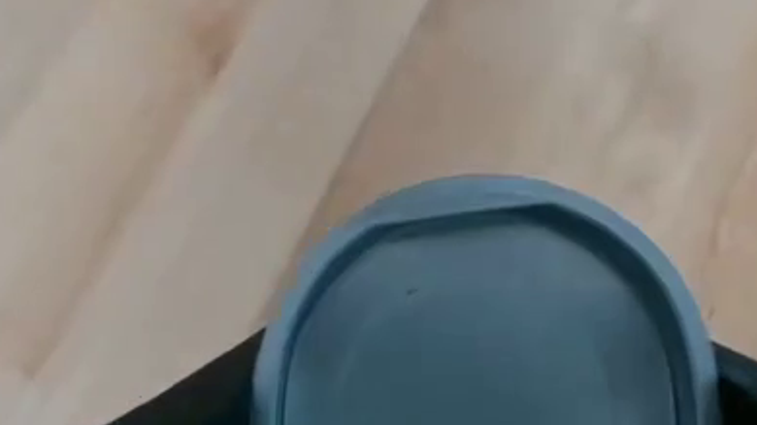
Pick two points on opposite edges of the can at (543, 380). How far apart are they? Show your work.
Physical size ~ 6.2 cm
Opposite edges: (253, 380), (717, 380)
Size in the image = 717 - 253 = 464 px
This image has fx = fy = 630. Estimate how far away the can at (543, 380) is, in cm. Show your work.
Distance from the camera = focal length * physical size / size in the image = 630 * 6.2 / 464 = 8.4 cm
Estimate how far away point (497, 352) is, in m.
0.087
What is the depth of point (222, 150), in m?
0.179
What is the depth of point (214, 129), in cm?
18.0
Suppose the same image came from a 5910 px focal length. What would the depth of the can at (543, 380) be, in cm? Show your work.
Distance from the camera = focal length * physical size / size in the image = 5910 * 6.2 / 464 = 79.0 cm
